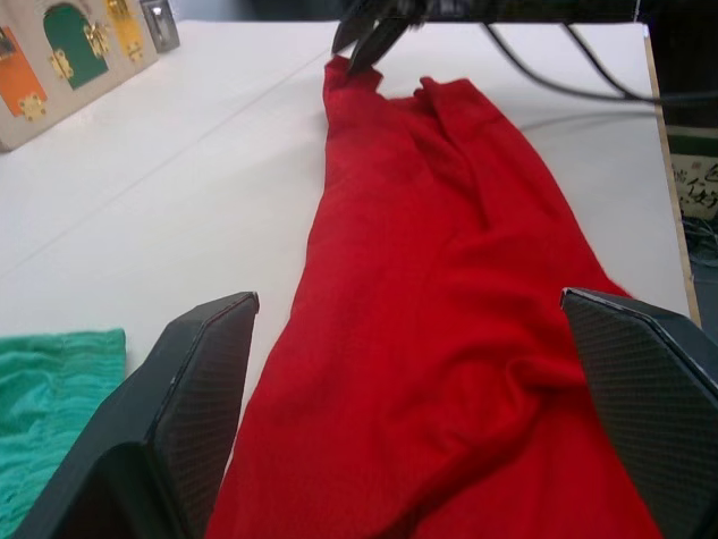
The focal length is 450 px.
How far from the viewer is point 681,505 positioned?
0.07m

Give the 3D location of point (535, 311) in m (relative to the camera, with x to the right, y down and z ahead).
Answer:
(0.083, 0.020, 0.209)

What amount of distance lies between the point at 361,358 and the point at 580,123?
0.984ft

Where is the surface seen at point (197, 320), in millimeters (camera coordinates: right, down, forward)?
(-28, 9, 77)

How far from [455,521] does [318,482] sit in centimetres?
5.0

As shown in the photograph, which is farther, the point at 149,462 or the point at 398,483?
the point at 398,483

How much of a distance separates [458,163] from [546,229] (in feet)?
0.26

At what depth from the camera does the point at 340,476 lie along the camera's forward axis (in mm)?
166

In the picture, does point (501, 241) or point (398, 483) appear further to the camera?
point (501, 241)

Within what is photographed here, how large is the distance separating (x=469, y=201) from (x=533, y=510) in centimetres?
17.3

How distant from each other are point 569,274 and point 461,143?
0.463ft

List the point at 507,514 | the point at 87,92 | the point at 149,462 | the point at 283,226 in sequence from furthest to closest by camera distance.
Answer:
the point at 87,92 → the point at 283,226 → the point at 507,514 → the point at 149,462

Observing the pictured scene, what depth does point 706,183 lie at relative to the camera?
115.2cm

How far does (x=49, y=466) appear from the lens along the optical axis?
0.18m

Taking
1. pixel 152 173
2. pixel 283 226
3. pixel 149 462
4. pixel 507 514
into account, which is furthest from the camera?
pixel 152 173

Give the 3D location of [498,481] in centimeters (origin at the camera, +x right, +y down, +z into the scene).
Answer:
(5.1, 7.7, 16.1)

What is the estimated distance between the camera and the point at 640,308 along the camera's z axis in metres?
0.08

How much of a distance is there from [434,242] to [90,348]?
0.602 feet

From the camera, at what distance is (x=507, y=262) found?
0.22 m

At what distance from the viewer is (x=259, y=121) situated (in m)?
0.47

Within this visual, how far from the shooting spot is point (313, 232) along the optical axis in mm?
286

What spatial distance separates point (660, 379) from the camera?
6.9 cm

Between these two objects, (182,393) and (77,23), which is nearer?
(182,393)
